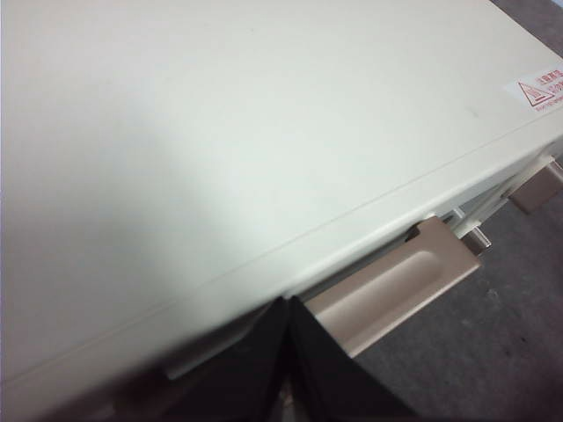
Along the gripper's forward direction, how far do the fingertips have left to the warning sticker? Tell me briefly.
10.3 centimeters or so.

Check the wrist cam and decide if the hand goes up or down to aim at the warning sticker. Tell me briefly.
Up, in the camera frame.

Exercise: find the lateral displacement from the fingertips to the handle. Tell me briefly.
Roughly 3.9 centimeters right for the handle.

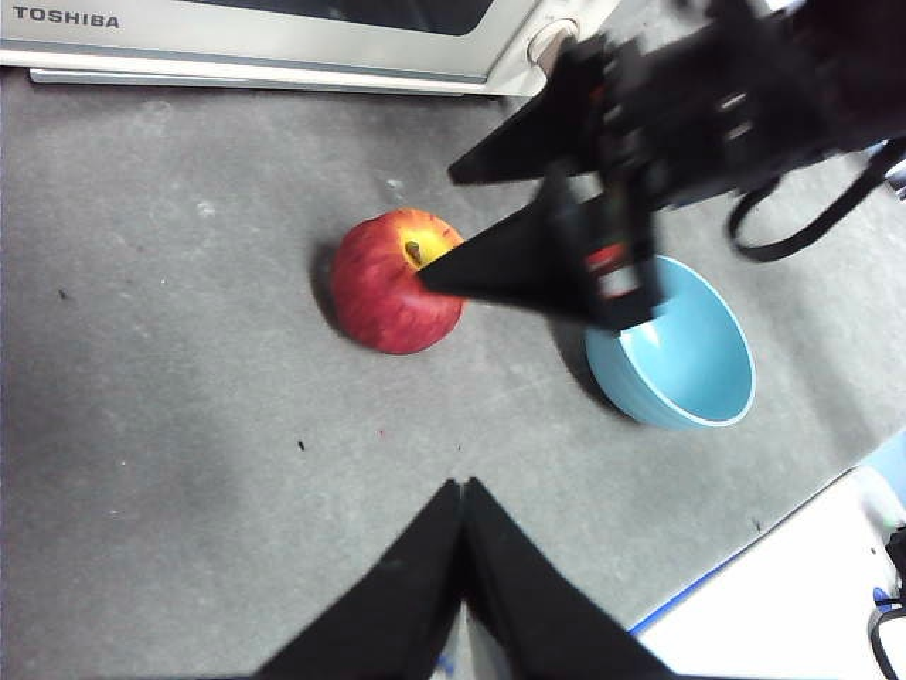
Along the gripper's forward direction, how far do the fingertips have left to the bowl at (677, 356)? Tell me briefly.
33.1 centimeters or so.

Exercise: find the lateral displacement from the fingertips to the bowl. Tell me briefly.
Roughly 15.5 centimeters right for the bowl.

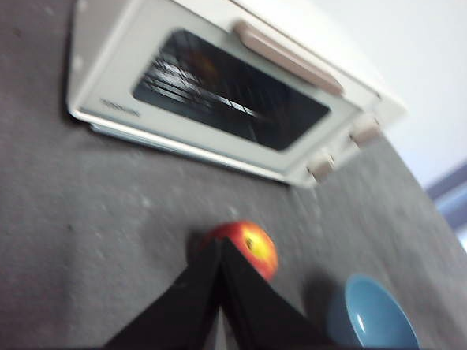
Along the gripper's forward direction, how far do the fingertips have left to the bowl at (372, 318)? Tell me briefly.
25.2 centimeters or so.

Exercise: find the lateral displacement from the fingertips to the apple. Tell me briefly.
Roughly 2.8 centimeters right for the apple.

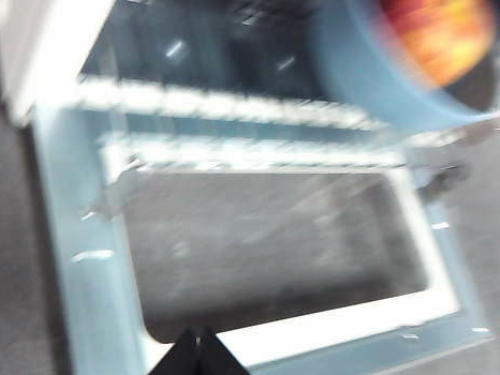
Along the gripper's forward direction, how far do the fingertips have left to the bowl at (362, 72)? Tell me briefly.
17.5 centimeters or so.

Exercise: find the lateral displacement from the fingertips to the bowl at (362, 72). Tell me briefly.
Roughly 8.8 centimeters right for the bowl at (362, 72).

